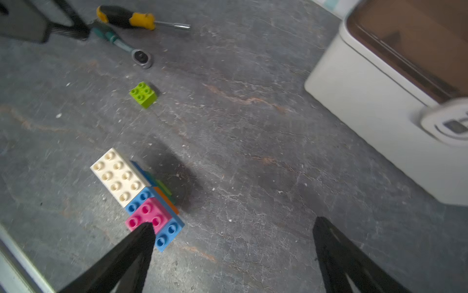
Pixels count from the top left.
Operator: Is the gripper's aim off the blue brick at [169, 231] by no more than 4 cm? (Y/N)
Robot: N
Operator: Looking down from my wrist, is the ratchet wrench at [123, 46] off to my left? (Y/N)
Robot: Y
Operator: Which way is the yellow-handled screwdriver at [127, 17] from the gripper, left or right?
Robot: Left
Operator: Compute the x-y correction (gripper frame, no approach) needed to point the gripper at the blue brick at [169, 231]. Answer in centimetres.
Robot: Left 6.9 cm, down 7.8 cm
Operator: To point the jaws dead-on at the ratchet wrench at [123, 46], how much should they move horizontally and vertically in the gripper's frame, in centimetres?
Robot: Left 21.8 cm, up 10.1 cm
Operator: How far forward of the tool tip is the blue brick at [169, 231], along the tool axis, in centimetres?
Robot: 6.0 cm
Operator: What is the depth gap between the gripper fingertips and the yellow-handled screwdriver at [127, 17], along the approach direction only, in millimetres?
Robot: 336 mm
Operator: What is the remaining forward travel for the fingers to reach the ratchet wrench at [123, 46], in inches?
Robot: 12.3 in
